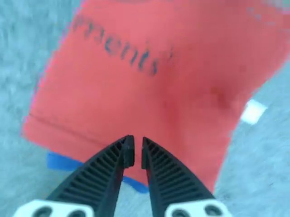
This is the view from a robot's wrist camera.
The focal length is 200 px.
The z-distance from the camera to the red shirt @ (149, 90) is 23 centimeters.
Comparing the spot at pixel (199, 153) with the spot at pixel (37, 43), the nearer to the camera is the spot at pixel (37, 43).
The spot at pixel (220, 17) lies at a distance from the red shirt @ (149, 90) of about 11 centimeters.
